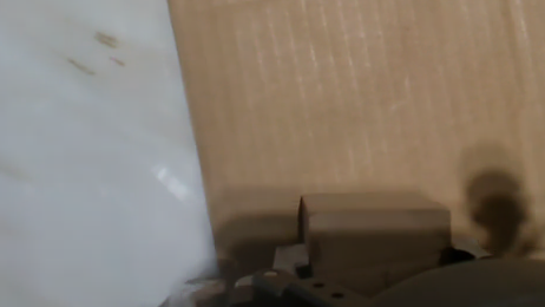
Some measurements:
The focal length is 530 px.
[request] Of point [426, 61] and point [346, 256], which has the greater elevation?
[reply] point [346, 256]
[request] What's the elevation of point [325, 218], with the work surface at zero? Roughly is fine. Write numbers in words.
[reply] two inches
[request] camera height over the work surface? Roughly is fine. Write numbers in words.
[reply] nine inches
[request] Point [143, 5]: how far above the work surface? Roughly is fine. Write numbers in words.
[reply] zero inches
